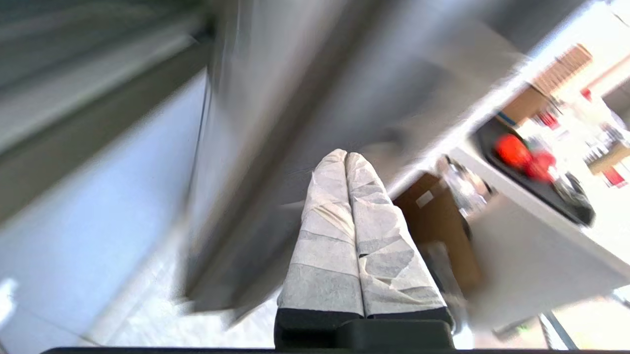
The black tray seen at x=570, y=201 further away than the surface at x=175, y=82?
Yes

The surface at x=131, y=207 further away than the surface at x=484, y=141?
No

The surface at x=70, y=155 further away than the surface at x=155, y=136?
No

The surface at x=219, y=329 further away than the surface at x=80, y=220?
Yes

